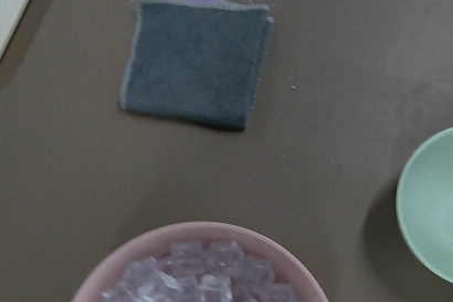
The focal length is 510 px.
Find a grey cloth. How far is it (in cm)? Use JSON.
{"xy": [196, 56], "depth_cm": 48.1}
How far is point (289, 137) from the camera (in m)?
0.474
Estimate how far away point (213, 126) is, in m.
0.478
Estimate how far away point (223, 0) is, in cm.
49.2
